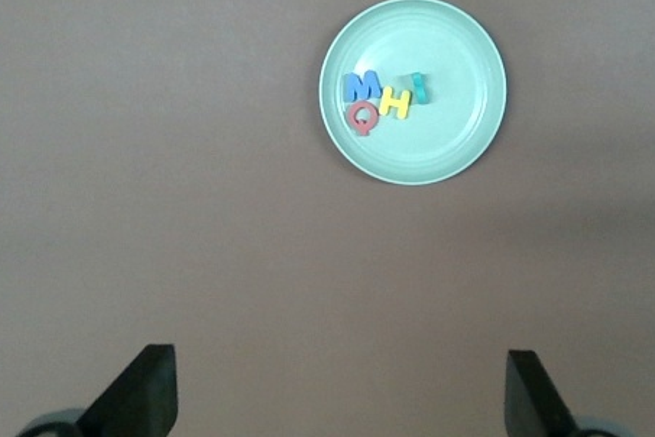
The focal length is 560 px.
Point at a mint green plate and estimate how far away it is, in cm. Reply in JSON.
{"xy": [399, 36], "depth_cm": 61.2}
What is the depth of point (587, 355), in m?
0.67
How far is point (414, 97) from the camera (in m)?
0.62
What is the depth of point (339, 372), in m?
0.67
